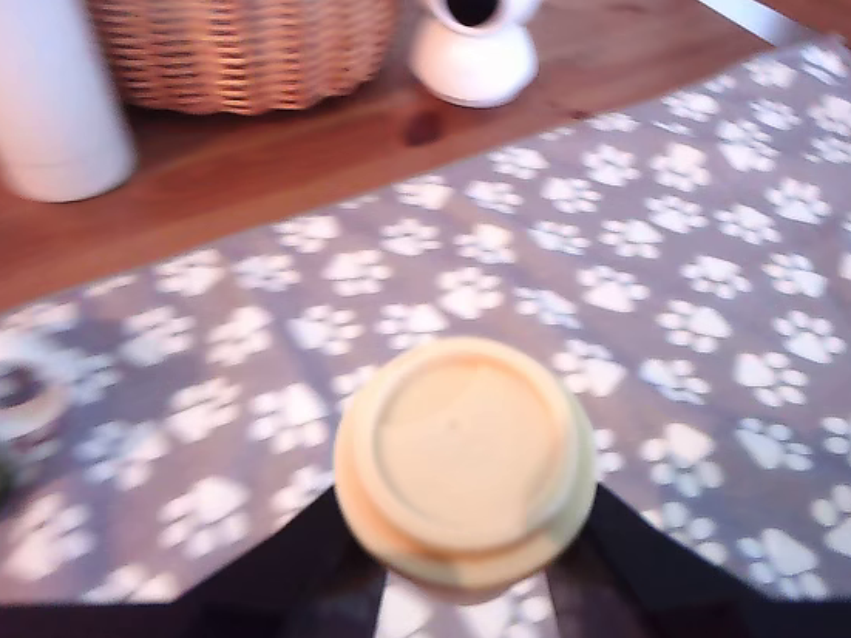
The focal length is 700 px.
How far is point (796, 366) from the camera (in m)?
0.322
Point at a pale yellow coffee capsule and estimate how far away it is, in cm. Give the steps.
Position in the image: (464, 459)
Edges: (369, 552), (560, 380)
Size in the image = sqrt((560 - 369)^2 + (552 - 380)^2) = 257 px
Physical size ≈ 3.1 cm
Depth = focal length * physical size / size in the image = 700 * 3.1 / 257 = 8.4 cm
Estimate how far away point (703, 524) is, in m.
0.268
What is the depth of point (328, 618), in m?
0.091
